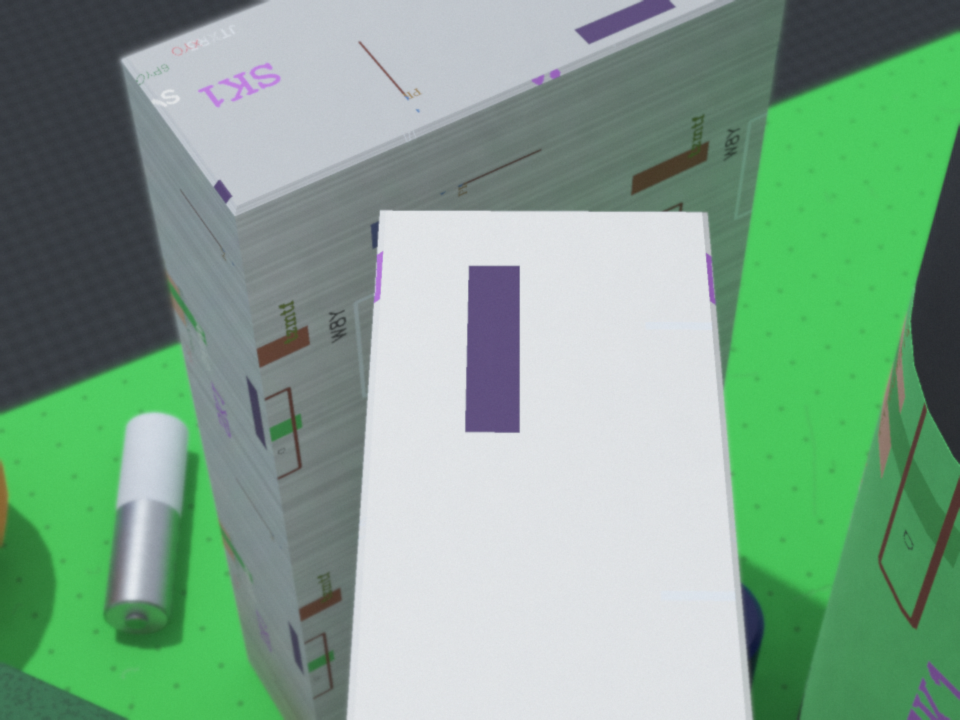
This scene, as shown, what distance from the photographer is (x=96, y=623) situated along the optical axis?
0.398 meters

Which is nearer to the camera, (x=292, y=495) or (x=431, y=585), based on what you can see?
(x=431, y=585)

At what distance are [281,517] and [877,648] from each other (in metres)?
0.096

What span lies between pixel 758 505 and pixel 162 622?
0.136 m

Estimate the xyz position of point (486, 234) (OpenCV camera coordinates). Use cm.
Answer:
(0.1, -1.5, 22.3)

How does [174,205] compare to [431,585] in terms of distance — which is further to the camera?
[174,205]

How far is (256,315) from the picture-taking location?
0.839ft

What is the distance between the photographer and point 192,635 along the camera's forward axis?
39.6 cm

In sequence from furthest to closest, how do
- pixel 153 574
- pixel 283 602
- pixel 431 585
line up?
1. pixel 153 574
2. pixel 283 602
3. pixel 431 585

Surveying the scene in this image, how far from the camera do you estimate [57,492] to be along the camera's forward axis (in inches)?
16.54

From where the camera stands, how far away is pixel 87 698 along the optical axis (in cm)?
38.7

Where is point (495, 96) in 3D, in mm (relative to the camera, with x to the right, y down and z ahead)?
(2, -36, 252)

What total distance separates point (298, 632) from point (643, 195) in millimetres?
102

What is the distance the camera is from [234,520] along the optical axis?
1.098 feet

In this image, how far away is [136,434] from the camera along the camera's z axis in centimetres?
41.4

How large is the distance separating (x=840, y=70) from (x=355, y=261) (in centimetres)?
143.4

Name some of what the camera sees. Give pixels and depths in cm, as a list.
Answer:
- battery [146, 525]: 39.7 cm

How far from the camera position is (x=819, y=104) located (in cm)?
49.9
